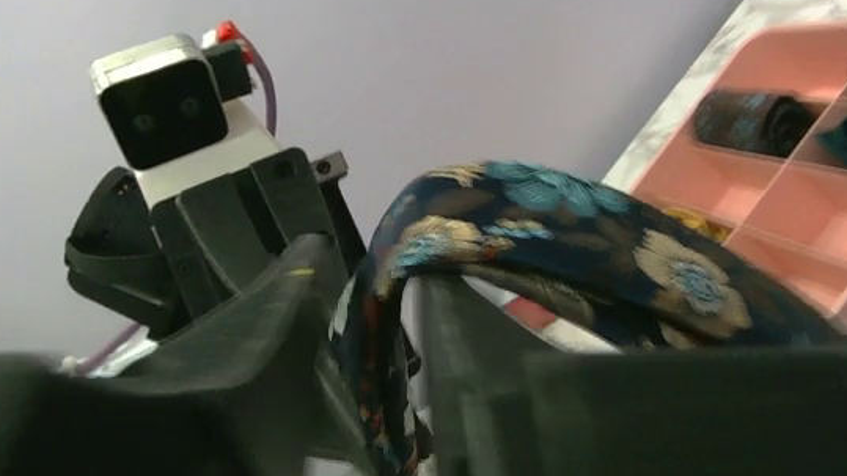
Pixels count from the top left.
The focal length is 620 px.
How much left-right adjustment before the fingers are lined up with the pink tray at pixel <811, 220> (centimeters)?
Right by 32 cm
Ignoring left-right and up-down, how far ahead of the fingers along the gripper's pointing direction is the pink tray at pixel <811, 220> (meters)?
Approximately 0.18 m
